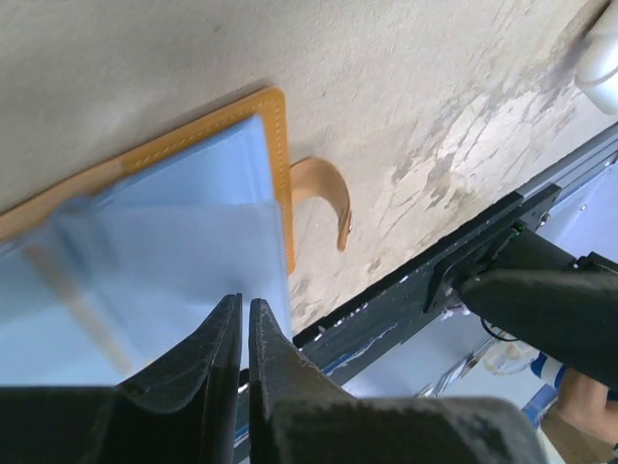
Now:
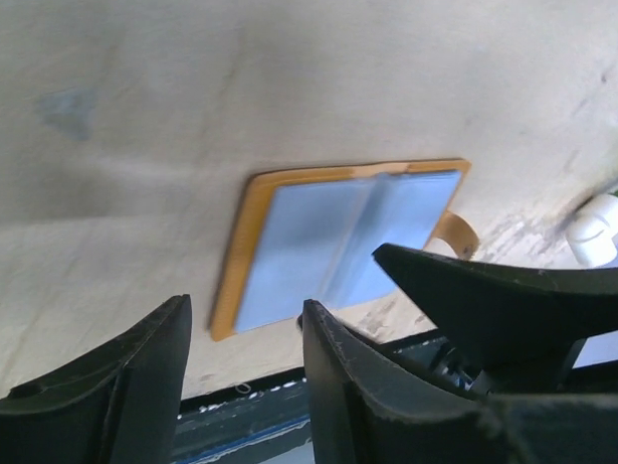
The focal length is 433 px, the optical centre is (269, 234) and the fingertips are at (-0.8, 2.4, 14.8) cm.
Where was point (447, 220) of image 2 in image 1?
[309, 171]
